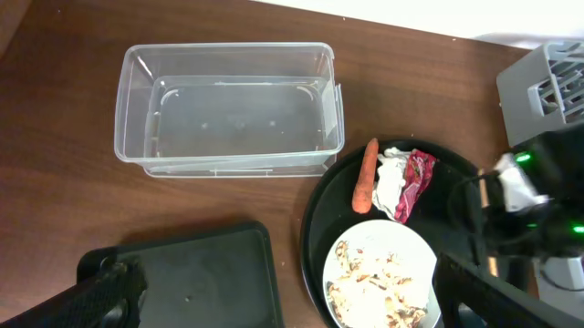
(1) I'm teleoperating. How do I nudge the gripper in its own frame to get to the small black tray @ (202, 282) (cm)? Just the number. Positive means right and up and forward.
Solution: (-13.8, -28.6, 25.2)
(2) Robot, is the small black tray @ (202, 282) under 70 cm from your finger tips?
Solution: Yes
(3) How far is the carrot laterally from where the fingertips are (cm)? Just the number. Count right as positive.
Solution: 11.8
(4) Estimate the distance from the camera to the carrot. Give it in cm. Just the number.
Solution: 48.5
